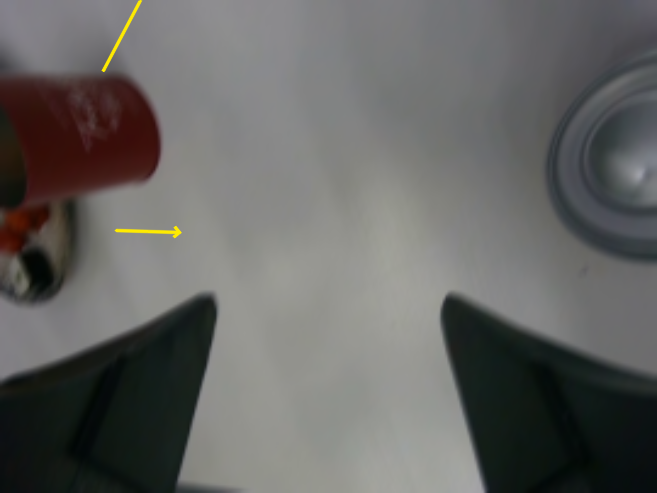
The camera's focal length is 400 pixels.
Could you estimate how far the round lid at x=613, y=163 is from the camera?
7.4 in
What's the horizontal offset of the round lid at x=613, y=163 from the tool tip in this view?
5.3 in to the right
